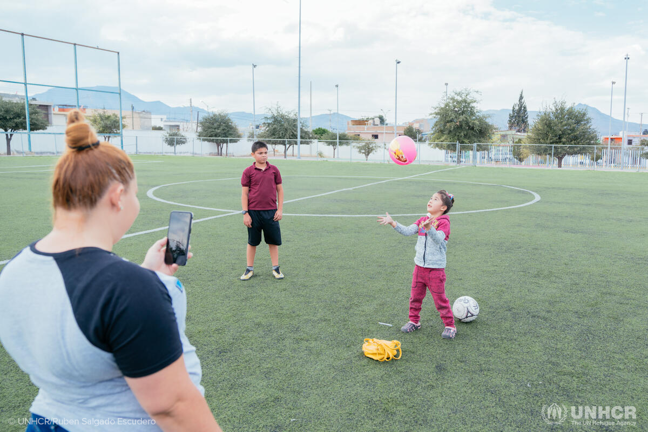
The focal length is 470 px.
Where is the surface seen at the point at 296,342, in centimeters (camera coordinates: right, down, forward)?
(-25, 114, 426)

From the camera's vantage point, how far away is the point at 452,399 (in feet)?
11.0

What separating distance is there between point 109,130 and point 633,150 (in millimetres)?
66089

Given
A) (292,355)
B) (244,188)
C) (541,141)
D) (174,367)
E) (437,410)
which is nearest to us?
(174,367)

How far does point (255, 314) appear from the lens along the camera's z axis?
4922mm

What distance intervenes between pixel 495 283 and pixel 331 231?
380 cm

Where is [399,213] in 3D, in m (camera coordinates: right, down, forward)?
(1.86, -0.07, 11.62)

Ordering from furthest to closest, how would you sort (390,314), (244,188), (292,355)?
(244,188) > (390,314) > (292,355)

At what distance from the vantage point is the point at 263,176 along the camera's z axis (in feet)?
20.3

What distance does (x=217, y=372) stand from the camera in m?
3.69

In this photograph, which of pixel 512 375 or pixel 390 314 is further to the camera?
pixel 390 314

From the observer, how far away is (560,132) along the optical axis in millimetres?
42375

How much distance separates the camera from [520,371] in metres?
3.76

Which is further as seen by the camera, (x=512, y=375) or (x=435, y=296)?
(x=435, y=296)

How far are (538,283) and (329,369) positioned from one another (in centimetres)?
352

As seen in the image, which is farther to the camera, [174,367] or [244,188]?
[244,188]

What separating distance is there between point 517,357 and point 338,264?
10.5 feet

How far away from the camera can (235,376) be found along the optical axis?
3646 mm

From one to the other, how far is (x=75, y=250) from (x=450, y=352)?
11.6ft

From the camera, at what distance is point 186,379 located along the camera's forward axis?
4.44 feet

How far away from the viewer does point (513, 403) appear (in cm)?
331

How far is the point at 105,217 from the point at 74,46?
39601mm

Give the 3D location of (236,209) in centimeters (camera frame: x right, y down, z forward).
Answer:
(-219, -15, 1172)
